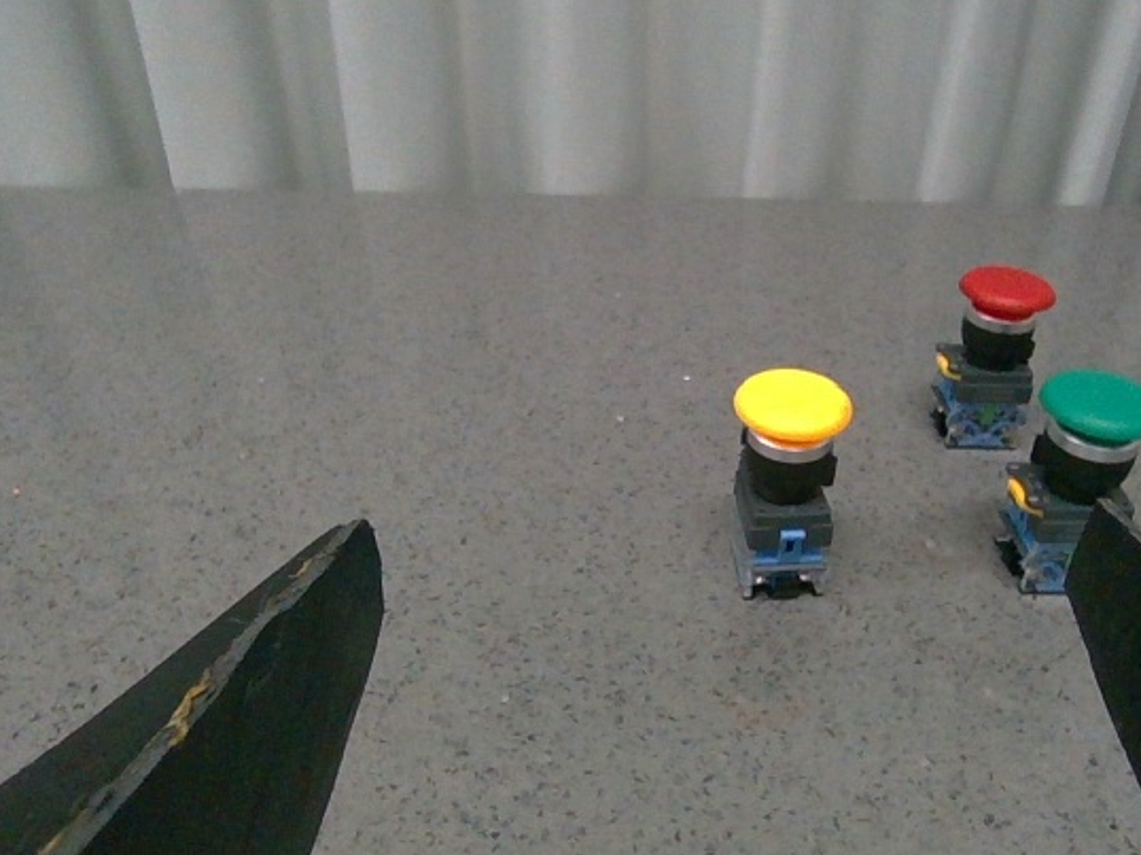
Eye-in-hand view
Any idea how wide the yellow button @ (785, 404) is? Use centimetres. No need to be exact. around 4 centimetres
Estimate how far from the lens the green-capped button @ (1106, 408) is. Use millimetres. around 270 millimetres
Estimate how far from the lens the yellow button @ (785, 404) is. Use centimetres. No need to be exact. around 27 centimetres
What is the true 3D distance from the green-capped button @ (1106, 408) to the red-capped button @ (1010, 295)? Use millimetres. around 90 millimetres
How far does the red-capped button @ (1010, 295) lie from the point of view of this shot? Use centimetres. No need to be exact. around 35 centimetres
